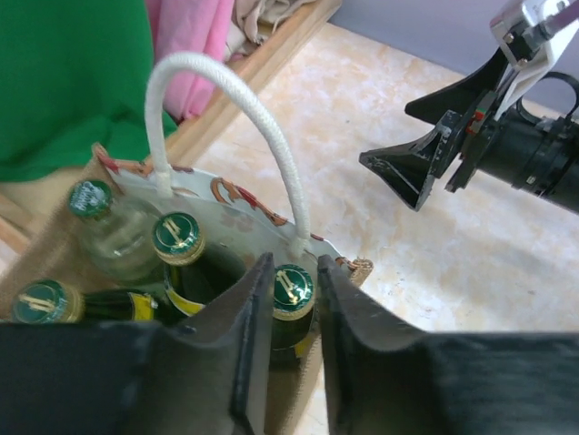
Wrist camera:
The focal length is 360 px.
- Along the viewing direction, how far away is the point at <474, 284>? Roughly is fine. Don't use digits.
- thirty-eight centimetres
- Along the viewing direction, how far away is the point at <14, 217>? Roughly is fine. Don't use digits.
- thirty-six centimetres
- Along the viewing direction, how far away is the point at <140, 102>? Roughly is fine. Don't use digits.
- thirty-three centimetres
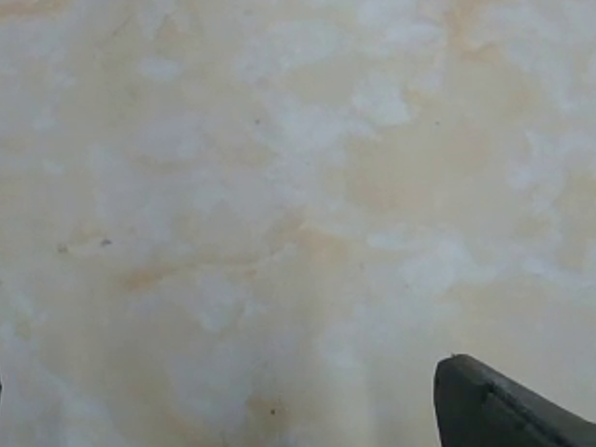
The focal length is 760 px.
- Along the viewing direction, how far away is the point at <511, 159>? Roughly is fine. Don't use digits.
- twenty-six centimetres
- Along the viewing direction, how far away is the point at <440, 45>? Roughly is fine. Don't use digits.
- twenty-eight centimetres
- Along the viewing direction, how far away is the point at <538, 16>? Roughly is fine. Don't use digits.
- twenty-nine centimetres
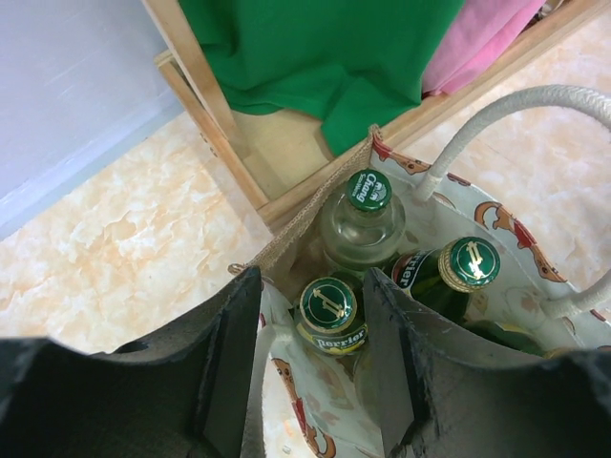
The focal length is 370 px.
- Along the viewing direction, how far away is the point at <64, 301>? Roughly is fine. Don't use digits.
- thirty-nine centimetres
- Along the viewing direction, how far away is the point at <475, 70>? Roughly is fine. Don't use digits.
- thirty-two centimetres
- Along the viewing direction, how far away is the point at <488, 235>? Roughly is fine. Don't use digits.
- twenty-five centimetres
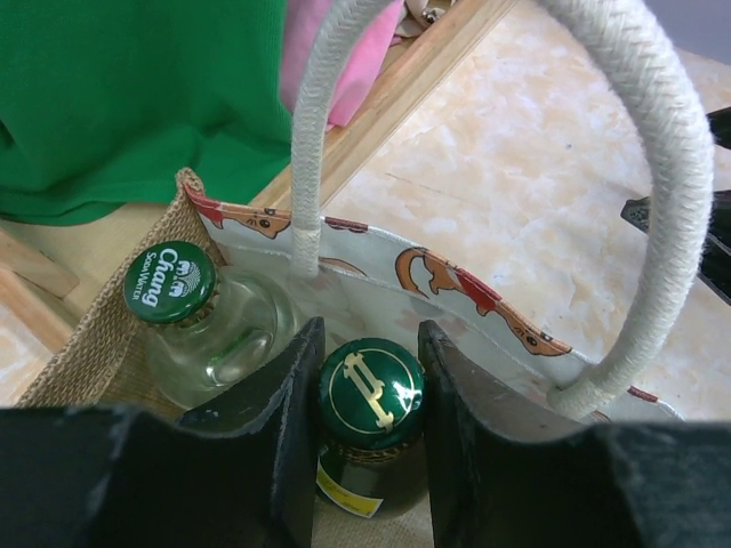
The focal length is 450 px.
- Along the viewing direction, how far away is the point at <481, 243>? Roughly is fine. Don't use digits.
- thirty-three centimetres
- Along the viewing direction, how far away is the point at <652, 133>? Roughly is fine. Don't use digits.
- seven centimetres
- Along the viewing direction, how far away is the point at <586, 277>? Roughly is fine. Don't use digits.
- thirty-one centimetres
